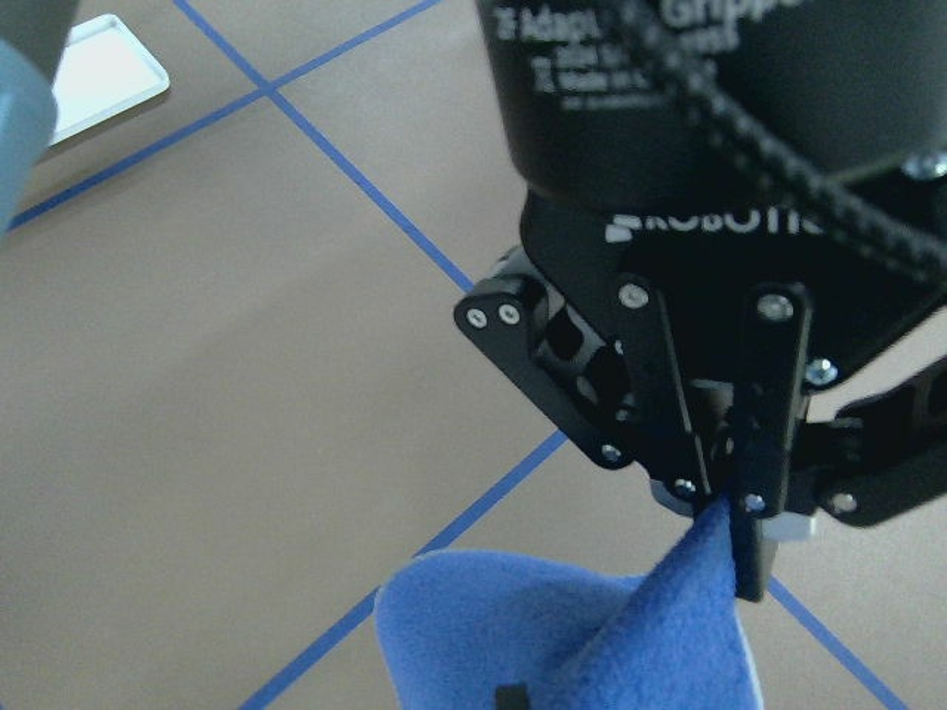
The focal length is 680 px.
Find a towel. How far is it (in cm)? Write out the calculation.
Location: (481, 629)
Endpoints: (389, 666), (734, 605)
Apparent size = √((734 - 389)² + (666 - 605)²) = 350 px
Physical size ≈ 10.0 cm
Distance = focal length · physical size / apparent size = 680 · 10.0 / 350 = 19.4 cm
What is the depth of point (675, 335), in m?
0.14
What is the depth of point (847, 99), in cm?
9.2
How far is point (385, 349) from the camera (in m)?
0.51
